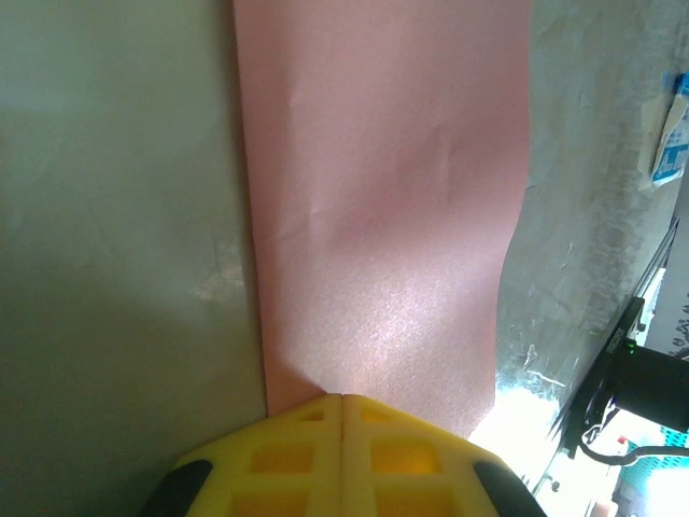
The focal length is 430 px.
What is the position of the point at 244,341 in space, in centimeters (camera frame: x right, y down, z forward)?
(-1.6, 1.3, 7.1)

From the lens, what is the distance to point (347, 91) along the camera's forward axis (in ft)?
0.24

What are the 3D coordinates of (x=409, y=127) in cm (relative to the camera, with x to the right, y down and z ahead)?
(1.5, -2.8, 8.9)

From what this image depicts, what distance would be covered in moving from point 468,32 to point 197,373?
9.2 centimetres

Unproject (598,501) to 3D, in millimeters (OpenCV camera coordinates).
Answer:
(417, 383, 671)

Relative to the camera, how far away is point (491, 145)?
0.12m

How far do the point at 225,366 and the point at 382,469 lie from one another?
32 millimetres

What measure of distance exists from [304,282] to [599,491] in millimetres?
827

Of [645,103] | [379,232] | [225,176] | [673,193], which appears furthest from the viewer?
[673,193]

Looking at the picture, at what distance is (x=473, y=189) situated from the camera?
11.7 cm

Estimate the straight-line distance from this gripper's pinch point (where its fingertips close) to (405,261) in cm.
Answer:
3.8

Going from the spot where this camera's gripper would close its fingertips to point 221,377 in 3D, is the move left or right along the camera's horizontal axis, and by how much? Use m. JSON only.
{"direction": "left", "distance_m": 0.020}

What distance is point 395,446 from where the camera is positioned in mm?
71

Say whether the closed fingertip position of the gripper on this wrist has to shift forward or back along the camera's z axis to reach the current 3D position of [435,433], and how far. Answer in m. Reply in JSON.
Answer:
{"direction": "back", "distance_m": 0.021}

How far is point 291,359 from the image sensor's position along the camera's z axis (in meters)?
0.08

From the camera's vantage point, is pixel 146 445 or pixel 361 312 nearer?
pixel 146 445

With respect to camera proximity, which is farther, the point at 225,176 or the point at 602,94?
the point at 602,94

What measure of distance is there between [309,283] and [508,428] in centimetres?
17.6

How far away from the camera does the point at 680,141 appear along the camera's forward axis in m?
0.35

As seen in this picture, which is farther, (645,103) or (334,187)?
(645,103)

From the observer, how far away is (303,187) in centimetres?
7.2

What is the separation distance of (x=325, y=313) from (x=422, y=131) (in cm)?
4.5

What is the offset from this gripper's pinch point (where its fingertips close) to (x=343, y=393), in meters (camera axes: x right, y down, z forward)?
(0.001, -0.004, 0.003)

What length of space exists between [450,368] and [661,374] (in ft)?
1.09

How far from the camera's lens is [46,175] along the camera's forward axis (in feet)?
0.15

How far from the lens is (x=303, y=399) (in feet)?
0.28

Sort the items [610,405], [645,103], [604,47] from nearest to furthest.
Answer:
1. [604,47]
2. [645,103]
3. [610,405]
